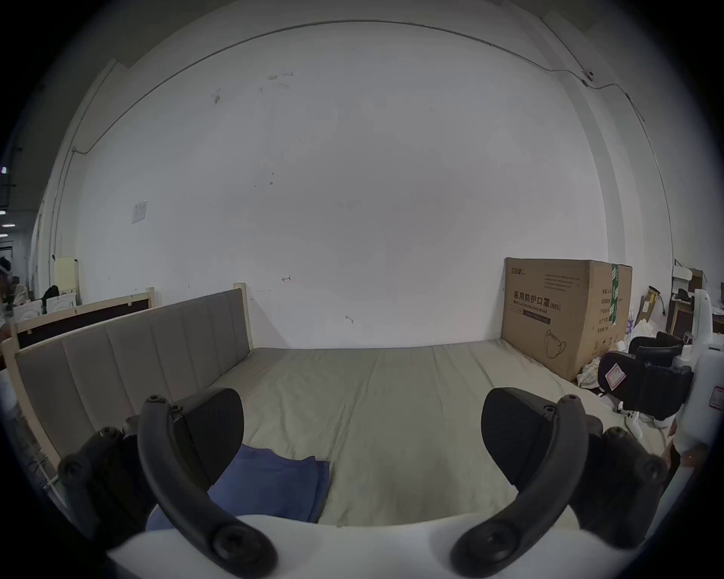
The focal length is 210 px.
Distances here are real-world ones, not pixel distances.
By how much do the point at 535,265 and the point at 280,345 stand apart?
4.655ft

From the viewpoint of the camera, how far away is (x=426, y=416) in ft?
1.806

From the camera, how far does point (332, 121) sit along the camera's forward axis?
3.190 ft

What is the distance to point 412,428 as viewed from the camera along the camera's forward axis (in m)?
0.504

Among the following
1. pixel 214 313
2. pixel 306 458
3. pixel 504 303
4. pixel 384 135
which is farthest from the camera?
pixel 504 303

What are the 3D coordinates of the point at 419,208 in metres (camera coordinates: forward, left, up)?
(1.042, -0.300, 0.430)

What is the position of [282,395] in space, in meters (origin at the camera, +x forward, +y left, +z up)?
(0.671, 0.285, -0.374)

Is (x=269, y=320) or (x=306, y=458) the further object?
(x=269, y=320)

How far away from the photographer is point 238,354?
0.935m

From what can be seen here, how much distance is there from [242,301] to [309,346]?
17.36 inches

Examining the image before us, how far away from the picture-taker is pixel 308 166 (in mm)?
1011

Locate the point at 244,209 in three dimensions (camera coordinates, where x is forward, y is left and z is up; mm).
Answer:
(1039, 665, 459)

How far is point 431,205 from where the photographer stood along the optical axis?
1.039 metres

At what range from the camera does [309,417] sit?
0.560 metres

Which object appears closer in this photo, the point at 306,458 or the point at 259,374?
the point at 306,458

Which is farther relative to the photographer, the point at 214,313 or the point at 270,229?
the point at 270,229

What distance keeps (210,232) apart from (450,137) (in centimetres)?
153.3

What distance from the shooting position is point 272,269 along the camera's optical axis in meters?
1.082

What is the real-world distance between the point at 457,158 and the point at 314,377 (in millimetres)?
1341

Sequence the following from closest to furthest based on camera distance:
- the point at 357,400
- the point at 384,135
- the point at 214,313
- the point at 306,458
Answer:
the point at 306,458, the point at 357,400, the point at 214,313, the point at 384,135

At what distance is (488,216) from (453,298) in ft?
1.705

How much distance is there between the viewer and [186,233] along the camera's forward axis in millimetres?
1046

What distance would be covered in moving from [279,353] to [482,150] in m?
1.652
